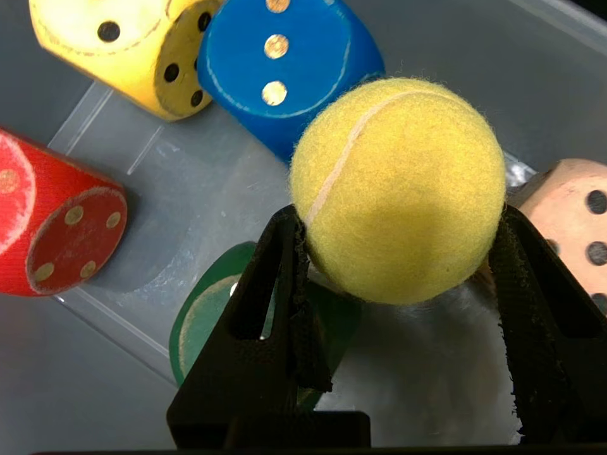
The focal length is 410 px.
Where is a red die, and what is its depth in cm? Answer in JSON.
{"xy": [14, 208], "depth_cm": 12.8}
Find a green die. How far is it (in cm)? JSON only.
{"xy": [203, 310], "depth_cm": 13.3}
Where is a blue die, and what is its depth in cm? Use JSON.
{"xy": [286, 62], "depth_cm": 13.5}
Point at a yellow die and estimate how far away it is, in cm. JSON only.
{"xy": [116, 50], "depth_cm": 13.1}
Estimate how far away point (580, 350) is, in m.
0.069
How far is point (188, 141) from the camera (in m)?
0.181
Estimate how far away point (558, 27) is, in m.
0.111
